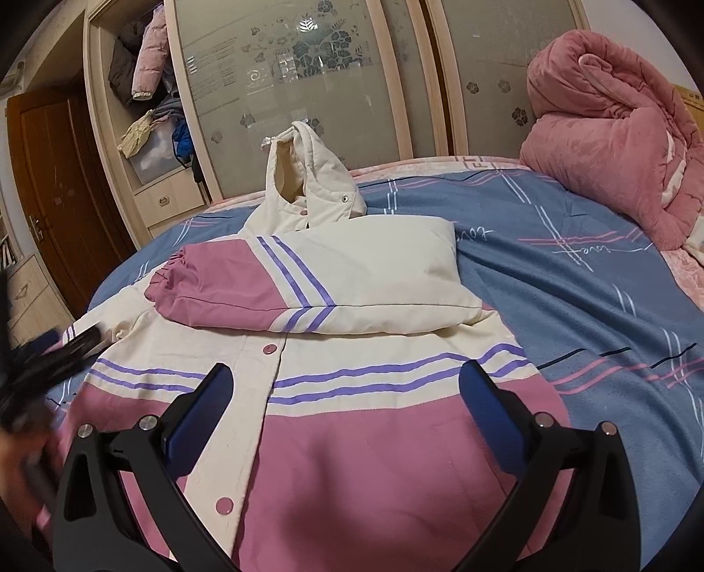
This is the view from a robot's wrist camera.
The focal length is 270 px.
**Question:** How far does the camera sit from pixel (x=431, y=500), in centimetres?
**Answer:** 11.4

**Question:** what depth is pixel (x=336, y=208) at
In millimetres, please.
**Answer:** 412

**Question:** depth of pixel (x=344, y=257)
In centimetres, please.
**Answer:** 30.7

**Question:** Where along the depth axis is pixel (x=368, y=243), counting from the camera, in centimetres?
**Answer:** 31.4

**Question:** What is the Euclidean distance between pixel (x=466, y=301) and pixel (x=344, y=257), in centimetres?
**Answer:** 14.3

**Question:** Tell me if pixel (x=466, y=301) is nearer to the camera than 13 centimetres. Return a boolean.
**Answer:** false

